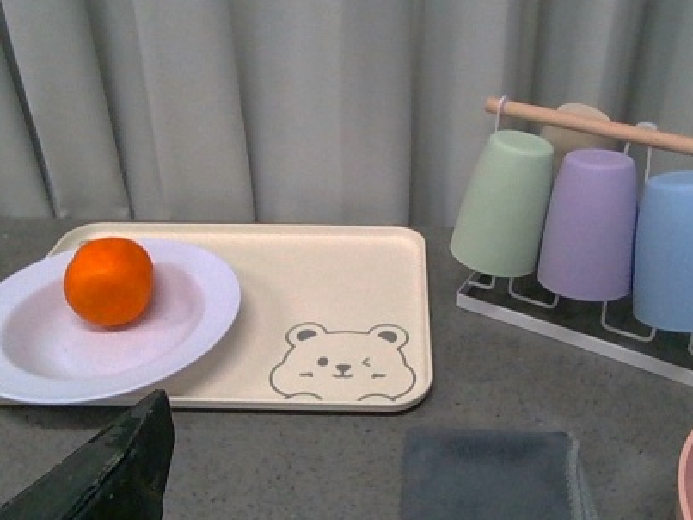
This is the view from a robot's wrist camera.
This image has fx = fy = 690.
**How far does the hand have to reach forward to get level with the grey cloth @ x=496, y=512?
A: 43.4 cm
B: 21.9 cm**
B: 21.9 cm

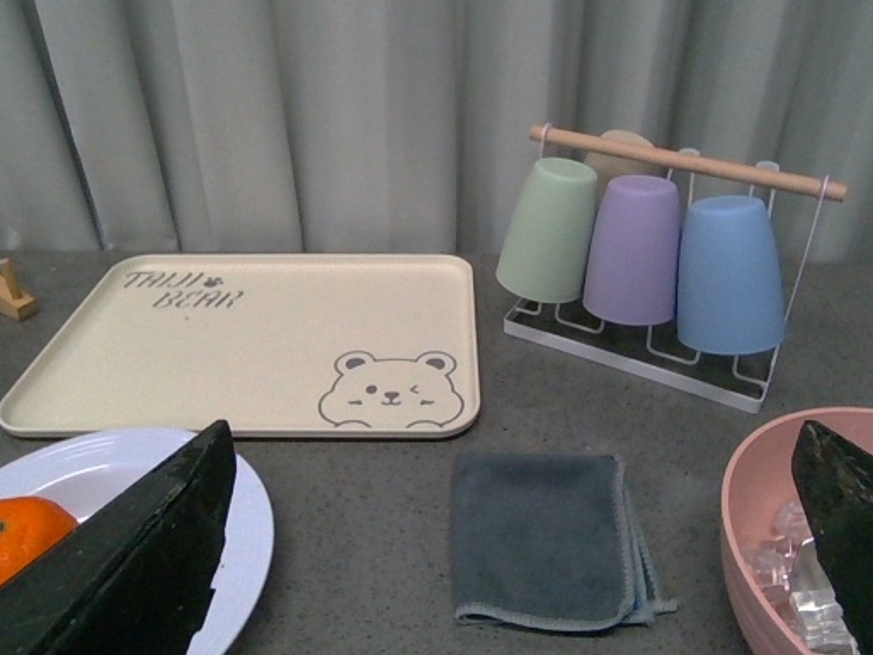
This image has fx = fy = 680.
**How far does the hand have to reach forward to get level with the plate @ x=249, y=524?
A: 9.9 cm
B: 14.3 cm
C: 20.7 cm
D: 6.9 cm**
C: 20.7 cm

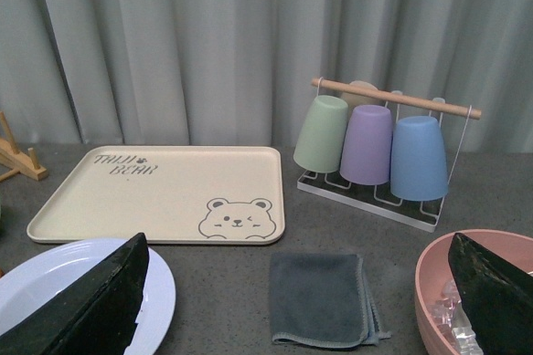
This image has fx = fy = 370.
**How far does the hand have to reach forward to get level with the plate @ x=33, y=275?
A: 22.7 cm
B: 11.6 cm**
A: 22.7 cm

